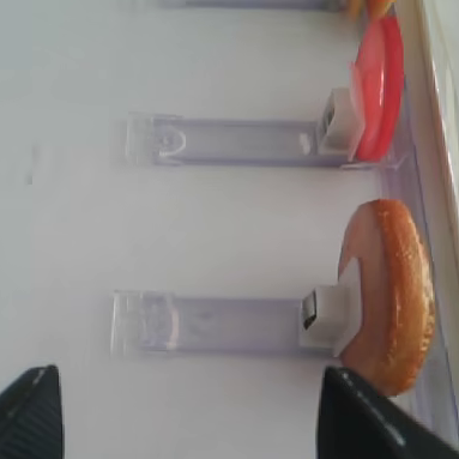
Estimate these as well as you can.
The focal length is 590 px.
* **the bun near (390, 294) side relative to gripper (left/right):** right
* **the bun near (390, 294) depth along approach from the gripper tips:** 0.124 m
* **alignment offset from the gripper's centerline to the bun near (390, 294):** right by 0.087 m, down by 0.038 m
